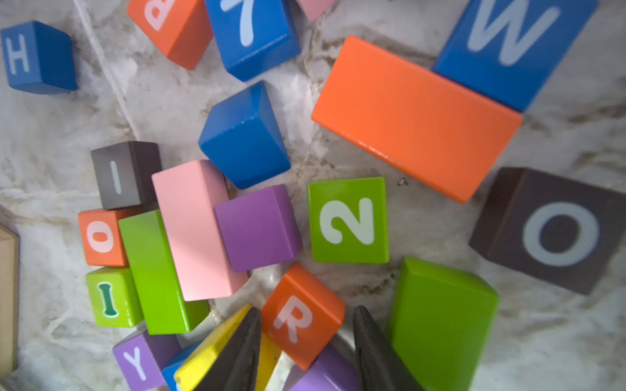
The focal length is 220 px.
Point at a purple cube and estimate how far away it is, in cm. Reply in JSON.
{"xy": [257, 227], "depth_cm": 9.2}
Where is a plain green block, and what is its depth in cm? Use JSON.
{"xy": [440, 325], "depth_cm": 7.7}
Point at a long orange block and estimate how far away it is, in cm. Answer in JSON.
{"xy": [416, 118], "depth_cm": 7.2}
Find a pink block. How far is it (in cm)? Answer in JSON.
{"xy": [196, 230], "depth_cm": 10.1}
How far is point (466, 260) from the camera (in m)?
0.09
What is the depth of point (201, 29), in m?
0.10
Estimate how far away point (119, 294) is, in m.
0.11
